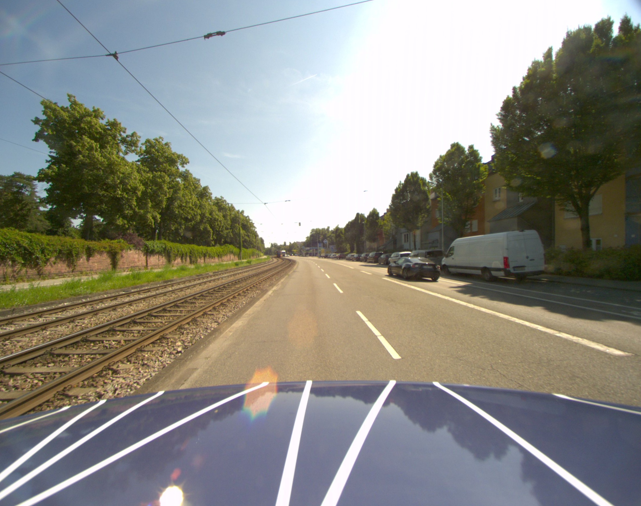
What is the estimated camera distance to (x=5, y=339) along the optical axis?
5.09 m

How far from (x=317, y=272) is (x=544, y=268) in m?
14.3

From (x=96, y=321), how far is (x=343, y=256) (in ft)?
203

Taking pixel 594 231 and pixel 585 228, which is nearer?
pixel 585 228

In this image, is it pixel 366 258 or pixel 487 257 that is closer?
pixel 487 257

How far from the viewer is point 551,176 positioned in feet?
44.5

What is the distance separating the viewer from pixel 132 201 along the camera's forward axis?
22265 millimetres

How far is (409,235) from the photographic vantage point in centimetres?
4459

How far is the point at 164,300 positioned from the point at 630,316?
565 inches

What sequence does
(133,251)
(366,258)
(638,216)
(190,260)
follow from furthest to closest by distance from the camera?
(366,258), (190,260), (133,251), (638,216)

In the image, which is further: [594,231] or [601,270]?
[594,231]

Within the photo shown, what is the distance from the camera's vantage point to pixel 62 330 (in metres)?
5.56

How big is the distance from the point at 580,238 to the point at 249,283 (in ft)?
72.0

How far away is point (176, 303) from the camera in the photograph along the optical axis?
7.96m

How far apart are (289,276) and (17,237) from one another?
15078 mm

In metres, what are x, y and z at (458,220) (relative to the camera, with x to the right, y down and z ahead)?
(13.70, -3.23, 25.32)

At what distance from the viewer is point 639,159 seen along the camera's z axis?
495 inches

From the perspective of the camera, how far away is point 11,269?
1185 cm

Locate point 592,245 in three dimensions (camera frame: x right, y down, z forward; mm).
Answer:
(15246, -431, 14607)

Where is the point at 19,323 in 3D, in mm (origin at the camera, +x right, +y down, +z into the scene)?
(-7787, 1811, 5987)

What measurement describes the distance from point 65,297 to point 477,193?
94.6 feet

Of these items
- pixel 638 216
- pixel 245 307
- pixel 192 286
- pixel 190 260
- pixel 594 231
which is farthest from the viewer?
pixel 190 260

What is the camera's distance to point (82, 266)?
16.0 meters
